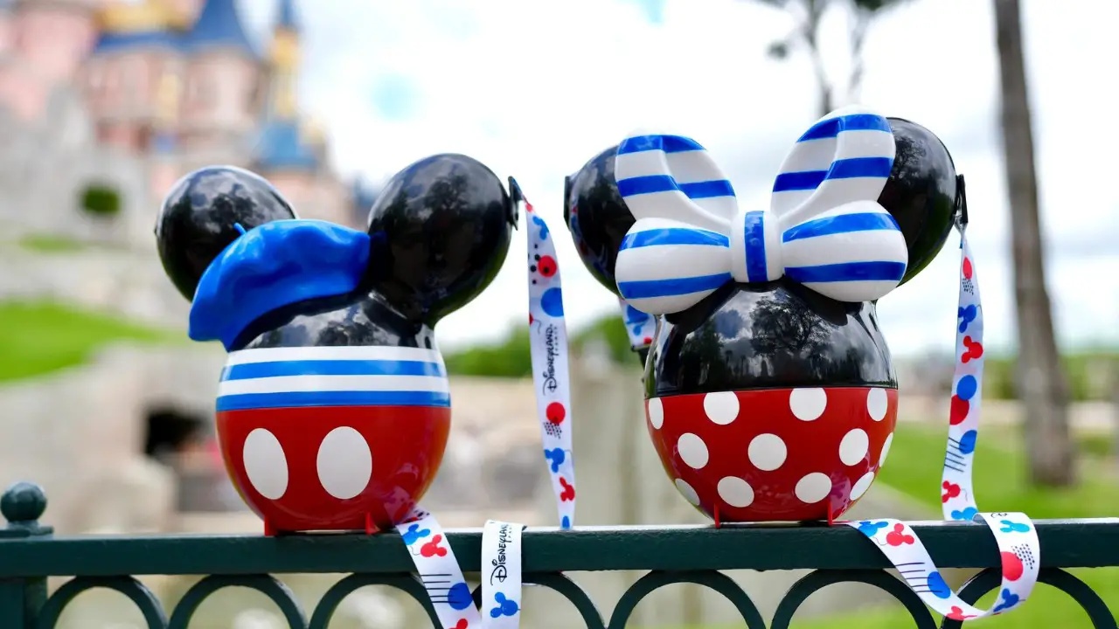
Camera distance of the red polka dot bucket base at [774, 450]? Report lengths in mm. Use a full sentence.
The red polka dot bucket base at [774, 450] is at a depth of 954 mm.
How far would I have to move to get from the red polka dot bucket base at [774, 450] to the surface at [773, 456] in a straight line? Report lengths in mm. Use a full sentence.
The distance from the red polka dot bucket base at [774, 450] to the surface at [773, 456] is 4 mm.
farther from camera: the blue and white striped bow at [760, 242] or the surface at [263, 201]? Use a full sentence.
Between the blue and white striped bow at [760, 242] and the surface at [263, 201], the object deeper in the scene is the surface at [263, 201].
